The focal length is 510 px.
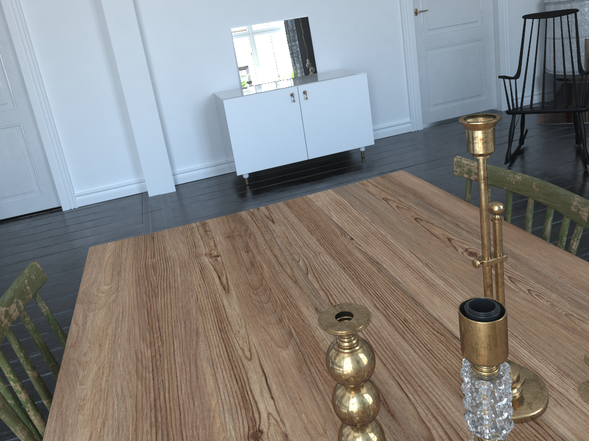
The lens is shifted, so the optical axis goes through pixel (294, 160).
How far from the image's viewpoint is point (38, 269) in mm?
1140

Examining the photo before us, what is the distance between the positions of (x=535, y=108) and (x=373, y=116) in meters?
1.53

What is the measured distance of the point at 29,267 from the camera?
113cm

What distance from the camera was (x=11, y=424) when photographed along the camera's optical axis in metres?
0.79

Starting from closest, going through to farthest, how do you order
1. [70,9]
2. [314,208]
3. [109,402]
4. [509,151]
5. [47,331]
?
[109,402]
[314,208]
[47,331]
[509,151]
[70,9]

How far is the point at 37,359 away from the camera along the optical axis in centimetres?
222

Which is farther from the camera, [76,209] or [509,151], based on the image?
[76,209]

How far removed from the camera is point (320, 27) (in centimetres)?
453

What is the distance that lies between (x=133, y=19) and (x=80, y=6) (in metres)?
0.45

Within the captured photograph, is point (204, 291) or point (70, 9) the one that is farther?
point (70, 9)

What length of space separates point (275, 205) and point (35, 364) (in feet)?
4.67

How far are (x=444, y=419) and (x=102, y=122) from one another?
13.0ft

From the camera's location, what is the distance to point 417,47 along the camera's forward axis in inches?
193

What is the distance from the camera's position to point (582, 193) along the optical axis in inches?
119

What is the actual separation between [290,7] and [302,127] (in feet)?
3.67

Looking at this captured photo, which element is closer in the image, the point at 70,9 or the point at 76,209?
the point at 70,9

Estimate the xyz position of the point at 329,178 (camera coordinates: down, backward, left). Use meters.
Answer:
(0.14, -4.01, -0.28)

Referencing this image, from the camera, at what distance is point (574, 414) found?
67cm

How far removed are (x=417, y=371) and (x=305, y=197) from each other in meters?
0.87

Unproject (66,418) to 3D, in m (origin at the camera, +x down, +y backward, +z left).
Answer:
(0.41, -0.80, 0.36)

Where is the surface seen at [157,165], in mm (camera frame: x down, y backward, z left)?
(40, -4190, 1130)

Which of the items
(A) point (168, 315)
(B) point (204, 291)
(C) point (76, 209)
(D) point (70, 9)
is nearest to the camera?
(A) point (168, 315)

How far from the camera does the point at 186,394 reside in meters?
0.82
